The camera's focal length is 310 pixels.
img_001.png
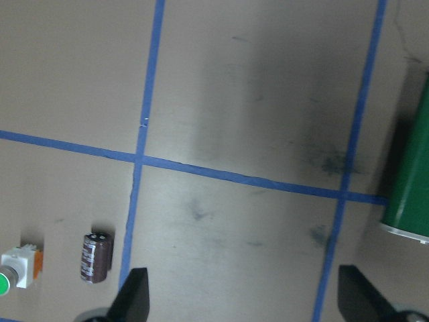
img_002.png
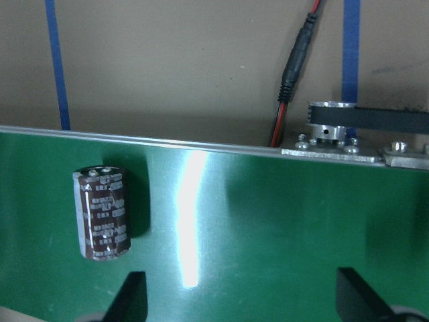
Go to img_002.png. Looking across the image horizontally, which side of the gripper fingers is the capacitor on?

left

